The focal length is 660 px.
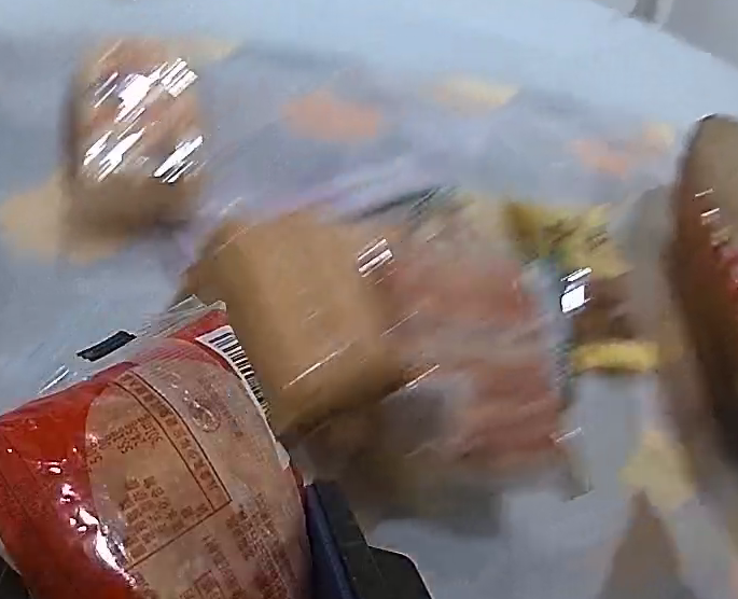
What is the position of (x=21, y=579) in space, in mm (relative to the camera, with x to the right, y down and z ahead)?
(-47, 40, 77)

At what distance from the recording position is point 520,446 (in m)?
0.198

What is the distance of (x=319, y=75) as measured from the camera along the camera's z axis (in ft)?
1.132

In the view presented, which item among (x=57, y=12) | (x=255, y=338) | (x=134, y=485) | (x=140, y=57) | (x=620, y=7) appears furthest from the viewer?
(x=620, y=7)

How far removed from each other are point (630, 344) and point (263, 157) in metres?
0.197

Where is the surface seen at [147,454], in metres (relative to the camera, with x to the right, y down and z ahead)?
(-0.029, 0.021, 0.084)

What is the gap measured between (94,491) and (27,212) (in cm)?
18.5

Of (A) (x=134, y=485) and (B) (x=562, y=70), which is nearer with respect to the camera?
(A) (x=134, y=485)

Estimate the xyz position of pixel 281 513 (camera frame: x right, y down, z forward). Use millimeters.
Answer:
(-12, 33, 97)

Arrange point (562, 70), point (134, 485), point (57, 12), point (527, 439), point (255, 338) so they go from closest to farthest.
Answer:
point (134, 485) < point (255, 338) < point (527, 439) < point (57, 12) < point (562, 70)

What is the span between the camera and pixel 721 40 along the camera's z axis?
2.600 feet

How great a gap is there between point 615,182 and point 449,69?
0.420 ft

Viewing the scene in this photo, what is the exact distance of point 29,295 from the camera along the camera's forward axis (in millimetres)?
210

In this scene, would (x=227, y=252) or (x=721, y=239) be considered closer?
(x=227, y=252)

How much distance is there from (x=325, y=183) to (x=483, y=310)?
0.380 ft

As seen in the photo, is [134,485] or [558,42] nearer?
[134,485]

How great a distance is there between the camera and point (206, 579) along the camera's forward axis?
3.28 inches

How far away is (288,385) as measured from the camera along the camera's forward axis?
0.158 m

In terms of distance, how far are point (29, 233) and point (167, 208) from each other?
0.054m

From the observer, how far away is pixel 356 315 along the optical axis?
0.575 feet

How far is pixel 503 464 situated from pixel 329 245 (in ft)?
0.280

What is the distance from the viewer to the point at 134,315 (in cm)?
22.4

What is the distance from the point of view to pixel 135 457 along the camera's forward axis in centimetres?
8.3
